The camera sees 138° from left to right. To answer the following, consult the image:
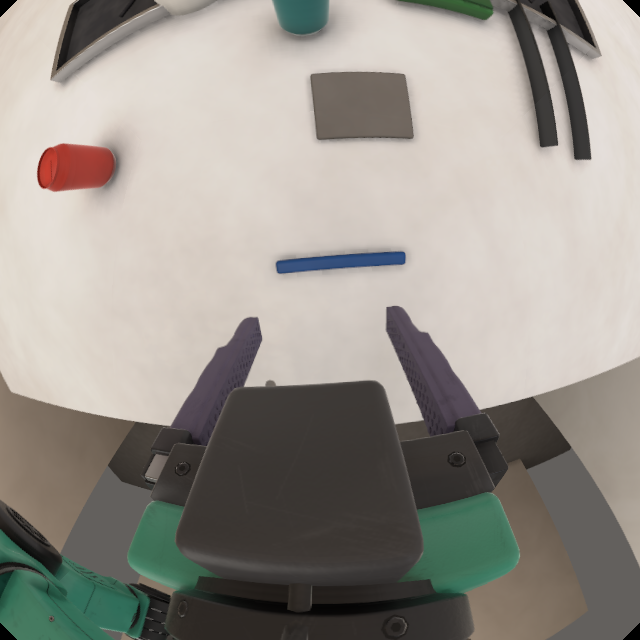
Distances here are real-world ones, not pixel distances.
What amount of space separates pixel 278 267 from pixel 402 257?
13.2cm

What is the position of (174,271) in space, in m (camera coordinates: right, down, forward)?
(-0.175, -0.058, 0.283)

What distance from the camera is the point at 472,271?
278mm

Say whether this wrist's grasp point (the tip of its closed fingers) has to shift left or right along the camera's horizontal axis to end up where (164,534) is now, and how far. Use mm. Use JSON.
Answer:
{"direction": "left", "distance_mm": 34}

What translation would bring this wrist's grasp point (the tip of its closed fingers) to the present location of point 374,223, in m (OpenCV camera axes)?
(0.055, -0.103, 0.092)

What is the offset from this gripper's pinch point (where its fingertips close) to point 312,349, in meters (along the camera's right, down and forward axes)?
(-0.011, 0.034, 0.156)

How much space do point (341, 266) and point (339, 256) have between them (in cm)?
1.1

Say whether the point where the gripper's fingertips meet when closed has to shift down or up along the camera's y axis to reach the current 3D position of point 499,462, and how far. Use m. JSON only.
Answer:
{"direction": "down", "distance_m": 0.038}

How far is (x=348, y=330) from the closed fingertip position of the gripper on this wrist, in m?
0.15

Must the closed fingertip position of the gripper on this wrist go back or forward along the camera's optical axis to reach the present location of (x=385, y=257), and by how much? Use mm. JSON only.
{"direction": "forward", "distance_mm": 99}

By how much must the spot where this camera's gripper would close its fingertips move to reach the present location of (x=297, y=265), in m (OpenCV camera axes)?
(-0.025, -0.059, 0.104)

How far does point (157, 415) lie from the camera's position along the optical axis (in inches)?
15.39

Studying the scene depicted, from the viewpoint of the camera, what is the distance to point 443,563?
29 mm

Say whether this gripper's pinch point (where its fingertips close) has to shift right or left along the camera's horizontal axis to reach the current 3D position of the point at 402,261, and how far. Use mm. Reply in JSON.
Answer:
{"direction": "right", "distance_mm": 86}

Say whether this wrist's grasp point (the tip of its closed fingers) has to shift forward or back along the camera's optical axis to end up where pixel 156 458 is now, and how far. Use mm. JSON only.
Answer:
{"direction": "back", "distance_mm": 104}

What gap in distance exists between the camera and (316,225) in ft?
0.86

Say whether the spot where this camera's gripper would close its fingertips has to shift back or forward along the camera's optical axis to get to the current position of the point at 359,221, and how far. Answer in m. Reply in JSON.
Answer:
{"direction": "forward", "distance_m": 0.091}

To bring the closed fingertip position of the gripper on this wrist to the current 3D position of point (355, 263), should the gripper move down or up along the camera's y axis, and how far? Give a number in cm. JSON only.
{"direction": "up", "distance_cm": 6.1}

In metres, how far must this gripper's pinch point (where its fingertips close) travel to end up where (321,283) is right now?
0.13
